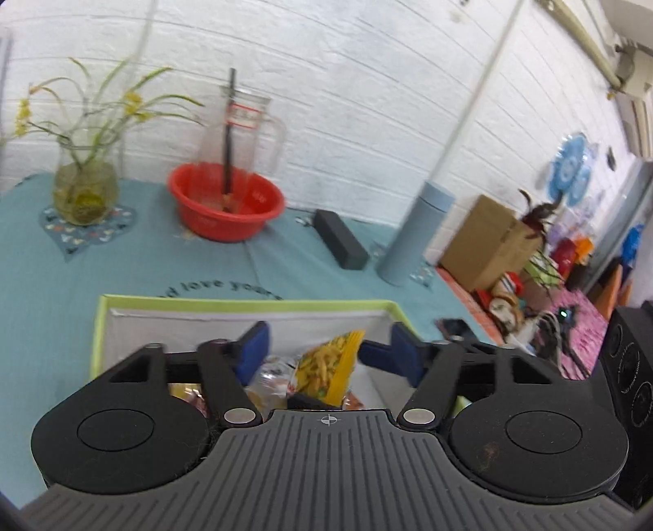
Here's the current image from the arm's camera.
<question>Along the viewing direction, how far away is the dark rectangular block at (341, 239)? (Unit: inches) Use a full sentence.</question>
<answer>Relative to the camera, the dark rectangular block at (341, 239) sits at a depth of 21.1 inches.</answer>
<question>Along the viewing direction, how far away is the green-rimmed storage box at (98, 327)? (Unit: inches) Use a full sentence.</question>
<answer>Relative to the camera, the green-rimmed storage box at (98, 327) sits at a depth of 6.2 inches.</answer>
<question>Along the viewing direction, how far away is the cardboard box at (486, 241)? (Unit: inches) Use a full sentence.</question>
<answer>Relative to the camera, the cardboard box at (486, 241) sits at a depth of 31.3 inches.</answer>
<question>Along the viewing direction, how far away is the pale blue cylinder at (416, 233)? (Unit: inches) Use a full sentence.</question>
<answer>Relative to the camera, the pale blue cylinder at (416, 233) sits at a depth of 19.5 inches.</answer>
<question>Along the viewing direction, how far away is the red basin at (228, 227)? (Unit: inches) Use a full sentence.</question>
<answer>Relative to the camera, the red basin at (228, 227) sits at a depth of 16.1 inches.</answer>
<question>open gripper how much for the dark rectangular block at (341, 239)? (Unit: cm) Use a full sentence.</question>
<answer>Side to side, the width of the dark rectangular block at (341, 239) is about 5.7 centimetres.</answer>
